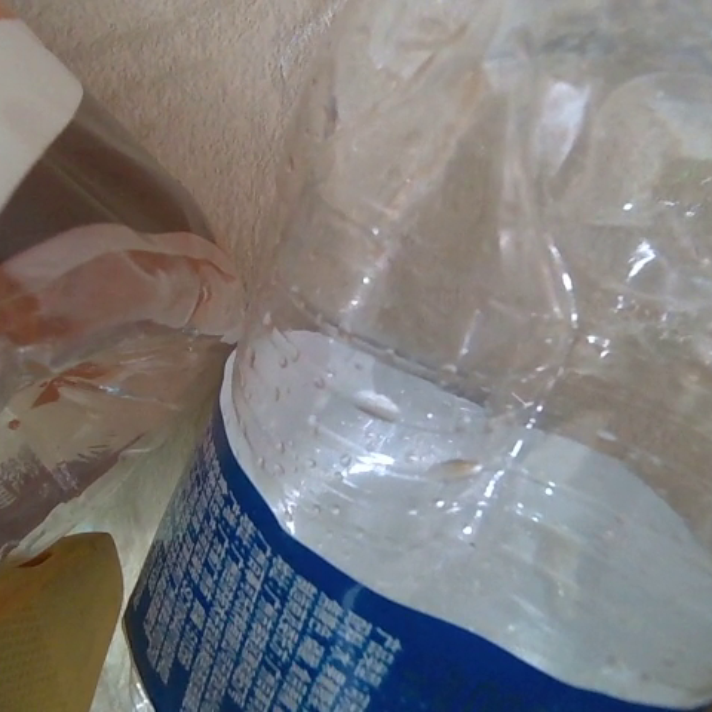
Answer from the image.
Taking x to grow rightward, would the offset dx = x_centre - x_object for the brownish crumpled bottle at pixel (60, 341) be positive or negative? positive
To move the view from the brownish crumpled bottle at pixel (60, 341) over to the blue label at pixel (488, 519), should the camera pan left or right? right
